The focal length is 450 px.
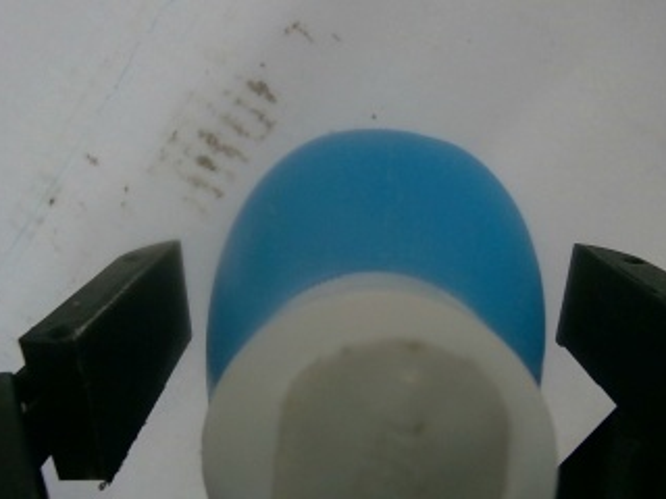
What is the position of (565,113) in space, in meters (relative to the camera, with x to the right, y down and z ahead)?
(0.109, -0.064, 0.213)

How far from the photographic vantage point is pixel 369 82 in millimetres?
217

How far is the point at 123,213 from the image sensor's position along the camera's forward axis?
232 millimetres

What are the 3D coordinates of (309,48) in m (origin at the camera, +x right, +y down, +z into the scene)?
(-0.012, -0.097, 0.217)

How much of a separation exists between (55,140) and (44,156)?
11 millimetres

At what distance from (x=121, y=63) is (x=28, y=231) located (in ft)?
0.334

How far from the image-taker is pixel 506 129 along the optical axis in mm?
216

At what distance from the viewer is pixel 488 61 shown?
0.697ft

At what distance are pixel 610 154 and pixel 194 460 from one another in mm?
265

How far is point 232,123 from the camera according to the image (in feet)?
0.733

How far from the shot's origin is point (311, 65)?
218 mm

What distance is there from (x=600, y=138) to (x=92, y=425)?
232 millimetres

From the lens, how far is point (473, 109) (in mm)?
215

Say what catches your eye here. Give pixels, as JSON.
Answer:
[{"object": "blue bottle", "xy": [388, 258]}]

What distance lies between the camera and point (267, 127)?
0.223 metres
